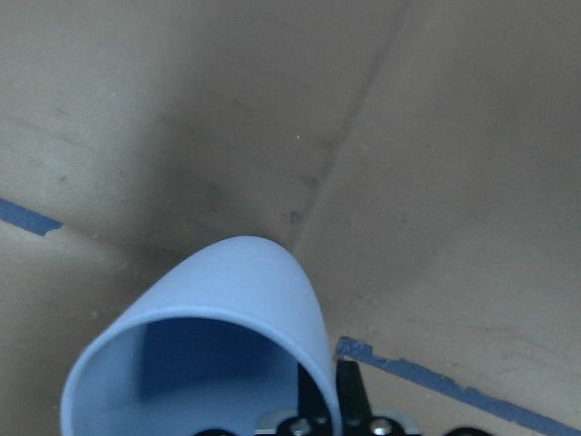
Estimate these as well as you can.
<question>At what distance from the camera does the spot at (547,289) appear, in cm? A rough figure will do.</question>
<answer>23 centimeters</answer>
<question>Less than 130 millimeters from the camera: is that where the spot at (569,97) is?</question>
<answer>No</answer>
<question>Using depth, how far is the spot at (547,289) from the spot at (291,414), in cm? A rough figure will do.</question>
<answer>17 centimeters</answer>
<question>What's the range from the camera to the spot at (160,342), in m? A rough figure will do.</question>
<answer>0.18 meters</answer>
